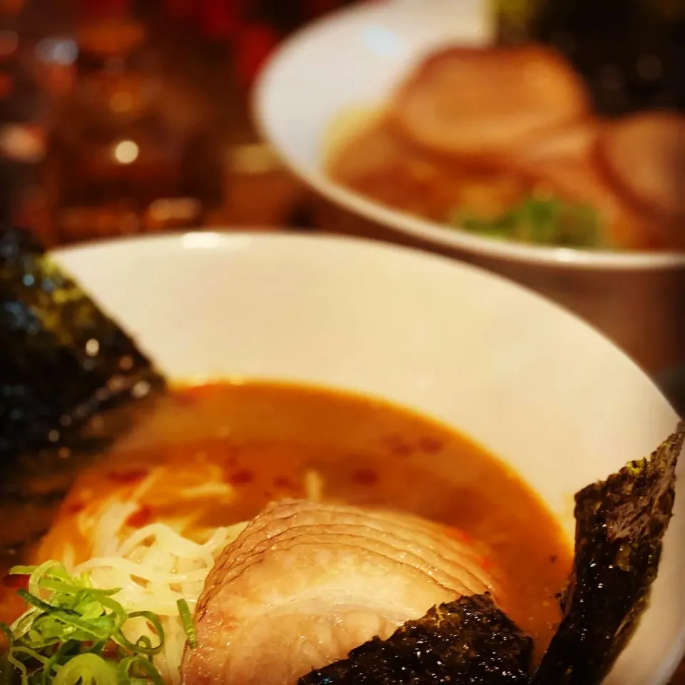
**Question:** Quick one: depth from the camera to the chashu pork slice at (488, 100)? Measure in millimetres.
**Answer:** 558 mm.

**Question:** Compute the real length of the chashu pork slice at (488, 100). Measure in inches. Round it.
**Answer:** Probably 3 in.

